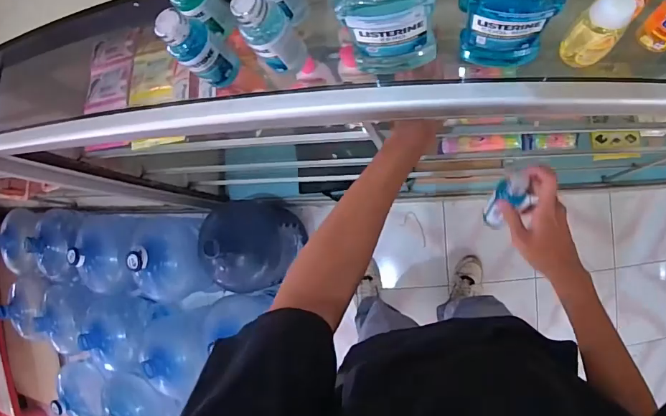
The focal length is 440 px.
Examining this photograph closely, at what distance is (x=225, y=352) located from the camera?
35.1 centimetres

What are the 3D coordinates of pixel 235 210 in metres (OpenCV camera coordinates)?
(-0.272, 0.010, 1.210)

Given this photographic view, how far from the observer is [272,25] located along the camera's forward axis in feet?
1.13

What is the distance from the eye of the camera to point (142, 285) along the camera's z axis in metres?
1.24

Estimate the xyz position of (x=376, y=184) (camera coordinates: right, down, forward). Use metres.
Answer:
(0.046, -0.025, 0.462)

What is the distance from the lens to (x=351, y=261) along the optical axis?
0.43 metres

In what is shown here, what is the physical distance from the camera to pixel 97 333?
3.975 feet

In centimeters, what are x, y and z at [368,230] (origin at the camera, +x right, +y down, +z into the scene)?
(3.5, 2.3, 44.6)

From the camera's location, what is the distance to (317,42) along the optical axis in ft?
2.05

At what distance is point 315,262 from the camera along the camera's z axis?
1.392 feet

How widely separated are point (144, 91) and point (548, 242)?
68.4cm

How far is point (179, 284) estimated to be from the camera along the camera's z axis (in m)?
1.22

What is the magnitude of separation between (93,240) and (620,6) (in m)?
1.53

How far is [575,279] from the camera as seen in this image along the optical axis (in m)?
0.45
